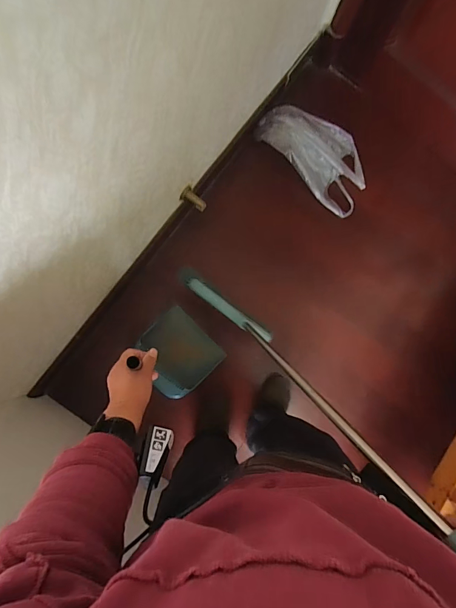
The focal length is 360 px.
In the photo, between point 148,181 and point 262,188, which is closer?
point 148,181

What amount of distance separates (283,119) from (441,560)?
1.259 m

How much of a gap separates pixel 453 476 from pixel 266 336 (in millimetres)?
604

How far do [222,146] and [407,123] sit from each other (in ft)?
2.388

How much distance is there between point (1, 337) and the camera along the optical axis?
2.183 feet

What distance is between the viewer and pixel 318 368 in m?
1.251

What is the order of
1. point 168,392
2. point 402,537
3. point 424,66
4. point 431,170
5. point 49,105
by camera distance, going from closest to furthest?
point 402,537 < point 49,105 < point 168,392 < point 424,66 < point 431,170

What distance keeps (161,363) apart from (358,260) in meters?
0.755

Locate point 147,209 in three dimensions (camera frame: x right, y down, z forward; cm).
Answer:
(-20.5, -24.1, 91.8)

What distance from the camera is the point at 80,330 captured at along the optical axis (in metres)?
1.051

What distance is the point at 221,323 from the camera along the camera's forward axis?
1193 millimetres

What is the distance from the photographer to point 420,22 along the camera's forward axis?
3.535 feet

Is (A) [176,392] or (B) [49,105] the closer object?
(B) [49,105]

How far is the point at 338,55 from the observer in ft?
4.205

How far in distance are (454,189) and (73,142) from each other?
53.46 inches

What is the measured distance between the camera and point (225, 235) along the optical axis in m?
1.237

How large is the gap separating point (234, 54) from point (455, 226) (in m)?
1.064

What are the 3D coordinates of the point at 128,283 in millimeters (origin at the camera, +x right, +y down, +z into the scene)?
(-311, -65, 1120)

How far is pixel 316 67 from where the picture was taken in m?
1.345

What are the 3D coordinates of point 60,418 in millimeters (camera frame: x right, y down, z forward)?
(-466, 320, 1000)

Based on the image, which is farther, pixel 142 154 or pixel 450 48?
pixel 450 48

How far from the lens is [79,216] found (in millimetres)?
637

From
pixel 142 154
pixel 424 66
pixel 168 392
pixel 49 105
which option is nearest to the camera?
pixel 49 105
